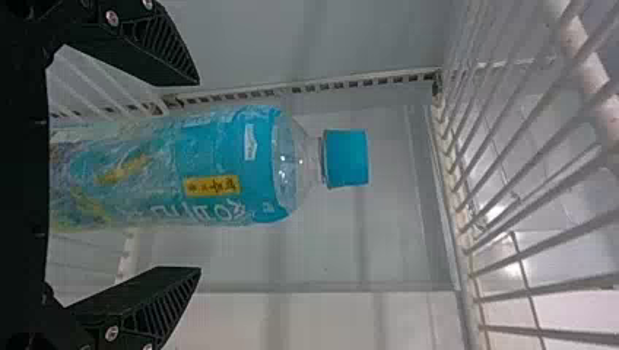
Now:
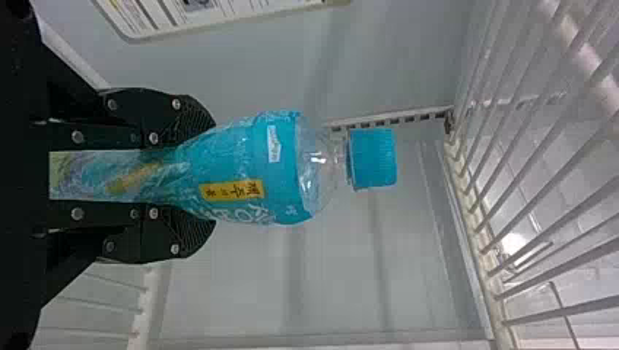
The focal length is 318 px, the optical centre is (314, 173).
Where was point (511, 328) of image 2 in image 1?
[476, 279]
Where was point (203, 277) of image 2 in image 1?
[188, 228]
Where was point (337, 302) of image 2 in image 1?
[317, 254]
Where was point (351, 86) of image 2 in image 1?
[339, 41]
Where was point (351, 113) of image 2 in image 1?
[339, 70]
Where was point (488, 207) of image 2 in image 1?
[466, 163]
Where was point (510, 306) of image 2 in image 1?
[477, 259]
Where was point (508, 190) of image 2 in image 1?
[484, 143]
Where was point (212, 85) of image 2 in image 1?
[198, 32]
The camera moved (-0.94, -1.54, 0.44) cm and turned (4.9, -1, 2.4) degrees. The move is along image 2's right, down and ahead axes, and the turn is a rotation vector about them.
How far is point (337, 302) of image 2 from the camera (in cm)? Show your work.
Match in image 1: (317, 254)
Lens distortion: small
With the camera's turn undone = (317, 254) rotated by (-4.9, 1, -2.4) degrees = (327, 283)
Disparity in y = 283 − 302 = -19 px
Pixels from centre = 283 − 173 = 110 px
Depth = (focal length × move down − pixels from centre × move ahead) / disparity = (318 × (-1.54) − 110 × 0.44) / (-19) = (-489.72 − 48.4) / (-19) = -538.12 / (-19) = 28.3 cm
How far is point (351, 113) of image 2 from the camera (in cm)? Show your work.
Match in image 1: (339, 70)
Lens distortion: small
With the camera's turn undone = (339, 70) rotated by (-4.9, 1, -2.4) degrees = (340, 98)
Disparity in y = 98 − 113 = -15 px
Pixels from centre = 98 − 173 = -75 px
Depth = (focal length × move down − pixels from centre × move ahead) / disparity = (318 × (-1.54) − (-75) × 0.44) / (-15) = (-489.72 − (-33)) / (-15) = -456.72 / (-15) = 30.4 cm
